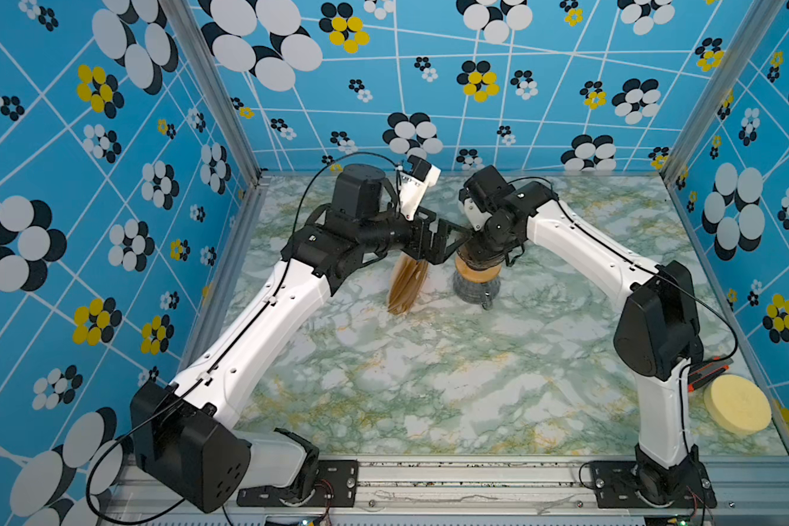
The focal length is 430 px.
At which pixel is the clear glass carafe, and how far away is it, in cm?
(484, 293), 90.1 cm
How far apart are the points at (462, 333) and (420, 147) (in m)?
0.529
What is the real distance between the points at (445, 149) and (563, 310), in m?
0.534
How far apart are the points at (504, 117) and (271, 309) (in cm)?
82.8
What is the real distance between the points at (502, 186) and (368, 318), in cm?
44.4
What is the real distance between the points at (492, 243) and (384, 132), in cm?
53.7
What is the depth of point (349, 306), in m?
0.976
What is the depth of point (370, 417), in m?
0.826
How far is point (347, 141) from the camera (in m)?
1.192
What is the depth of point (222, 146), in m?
1.107
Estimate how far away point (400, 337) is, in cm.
92.7
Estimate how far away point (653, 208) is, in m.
1.151
